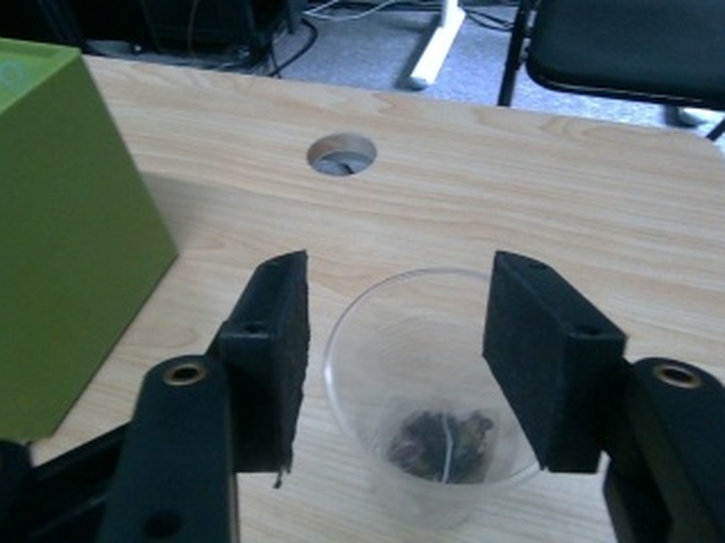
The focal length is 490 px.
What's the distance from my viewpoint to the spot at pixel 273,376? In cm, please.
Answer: The depth is 7.4 centimetres.
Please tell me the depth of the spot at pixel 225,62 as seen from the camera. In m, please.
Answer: Looks like 1.551 metres.
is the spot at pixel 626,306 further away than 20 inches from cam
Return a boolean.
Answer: False
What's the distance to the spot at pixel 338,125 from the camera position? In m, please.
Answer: Close to 0.372 metres.
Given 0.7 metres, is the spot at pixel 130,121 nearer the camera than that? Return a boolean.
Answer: True
